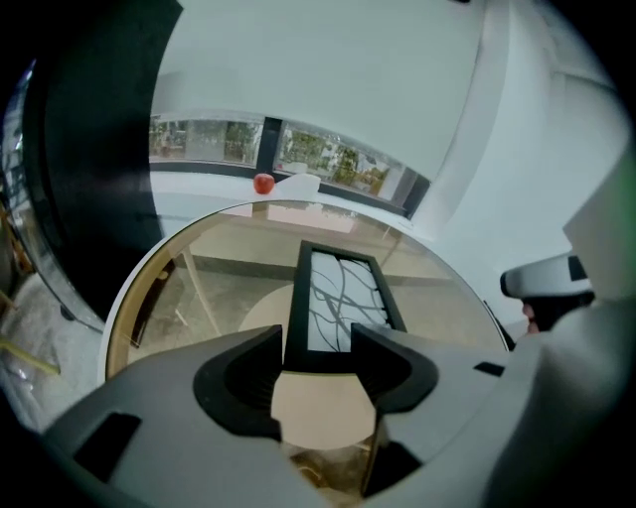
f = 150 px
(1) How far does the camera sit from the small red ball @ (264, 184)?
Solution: It's 501 mm away.
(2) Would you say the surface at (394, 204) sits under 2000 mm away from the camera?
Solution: yes
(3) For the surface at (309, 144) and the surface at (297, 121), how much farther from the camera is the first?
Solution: 209 mm more distance.
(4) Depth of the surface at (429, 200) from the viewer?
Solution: It's about 750 mm away.
